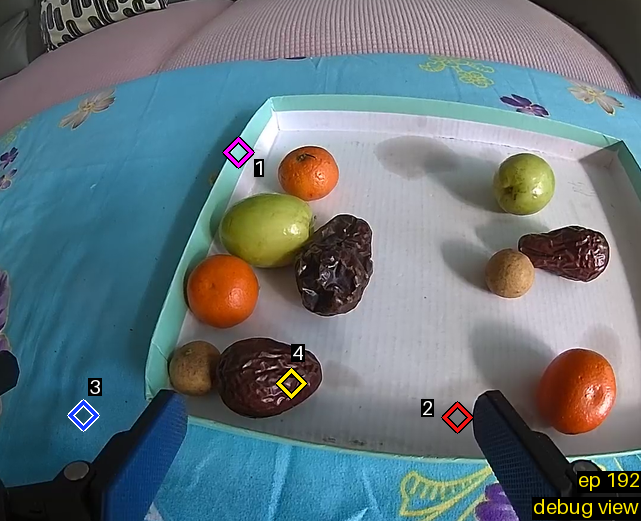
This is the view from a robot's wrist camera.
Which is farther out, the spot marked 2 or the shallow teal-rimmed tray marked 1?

shallow teal-rimmed tray marked 1

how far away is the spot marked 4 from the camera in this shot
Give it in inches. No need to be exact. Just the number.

6

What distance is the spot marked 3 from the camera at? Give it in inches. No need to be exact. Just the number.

6

